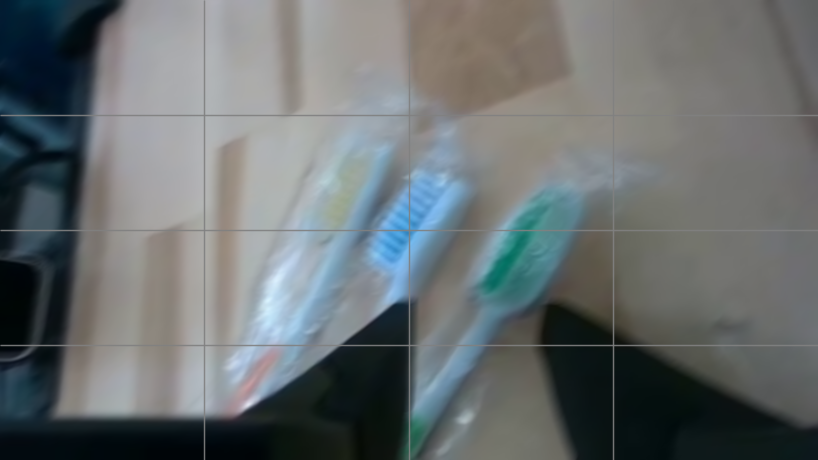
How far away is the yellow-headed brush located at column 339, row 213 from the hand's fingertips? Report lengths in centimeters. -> Something like 6.1 cm.
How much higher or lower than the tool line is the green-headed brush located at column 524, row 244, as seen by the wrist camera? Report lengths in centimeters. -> Shift 1.5 cm up to line up.
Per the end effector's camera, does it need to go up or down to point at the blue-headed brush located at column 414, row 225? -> Direction: up.
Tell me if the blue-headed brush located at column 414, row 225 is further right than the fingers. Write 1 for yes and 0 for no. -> 0
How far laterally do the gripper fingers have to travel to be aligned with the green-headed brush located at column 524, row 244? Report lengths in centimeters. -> Approximately 1.0 cm to the right.
